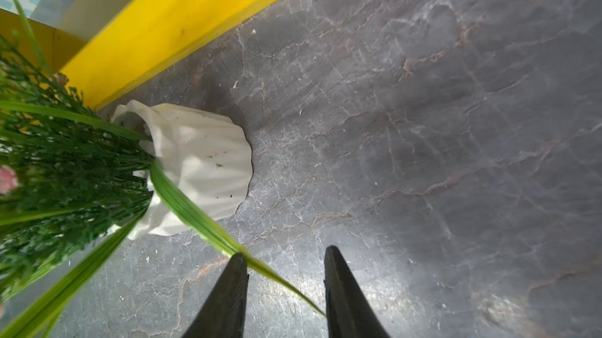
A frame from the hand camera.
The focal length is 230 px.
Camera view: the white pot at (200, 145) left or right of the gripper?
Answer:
left
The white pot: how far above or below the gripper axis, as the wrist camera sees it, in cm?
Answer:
up by 1.5
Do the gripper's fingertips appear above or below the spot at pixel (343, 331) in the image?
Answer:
above
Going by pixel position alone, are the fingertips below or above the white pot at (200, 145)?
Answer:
below
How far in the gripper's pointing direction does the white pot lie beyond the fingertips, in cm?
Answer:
7.4
